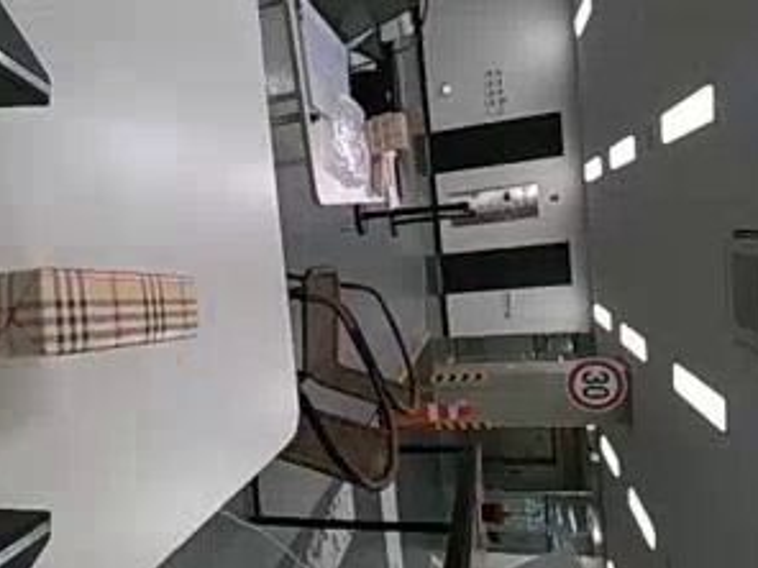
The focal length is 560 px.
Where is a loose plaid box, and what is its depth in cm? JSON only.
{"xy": [106, 310], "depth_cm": 21.7}
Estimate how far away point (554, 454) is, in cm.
982.9
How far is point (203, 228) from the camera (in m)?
0.511
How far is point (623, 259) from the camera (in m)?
7.097
